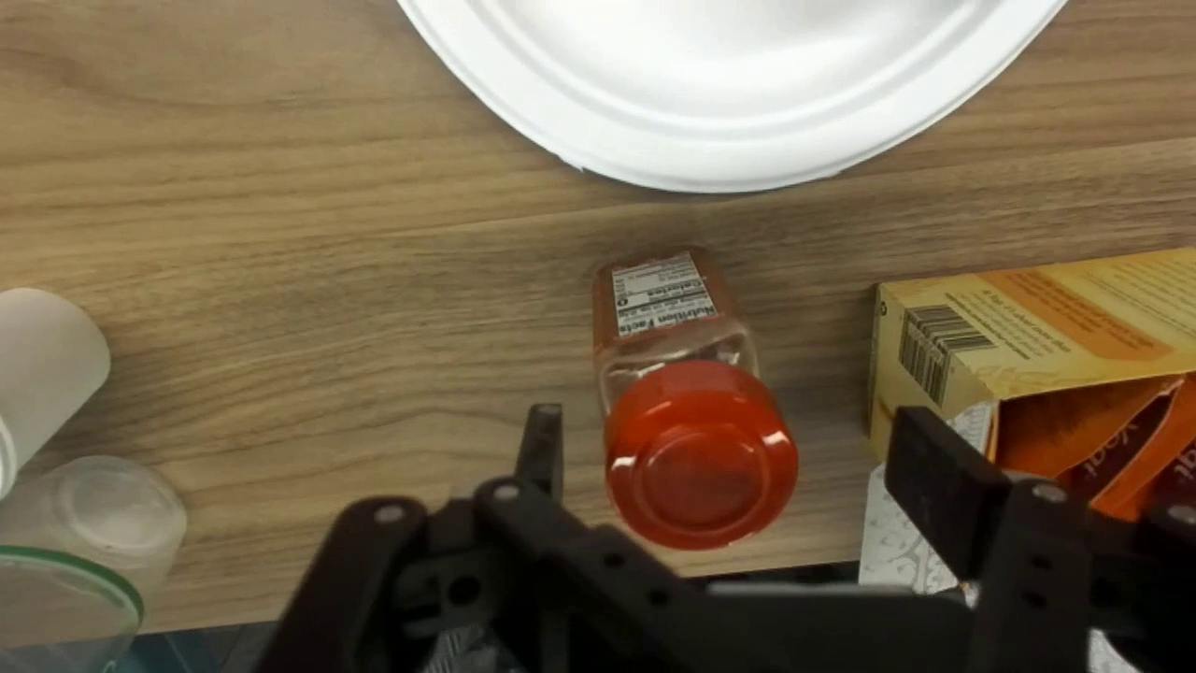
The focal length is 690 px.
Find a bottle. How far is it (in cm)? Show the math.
Pixel: (701, 458)
Edges: (606, 418), (762, 383)
Span in pixels = sqrt((762 - 606)^2 + (418 - 383)^2) = 160 px
Real span ≈ 3.6 cm
Depth = focal length * real span / span in pixels = 690 * 3.6 / 160 = 15.5 cm
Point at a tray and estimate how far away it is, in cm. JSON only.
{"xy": [709, 159], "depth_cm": 21.0}
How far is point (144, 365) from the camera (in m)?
0.254
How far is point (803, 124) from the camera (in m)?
0.209
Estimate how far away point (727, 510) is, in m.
0.152
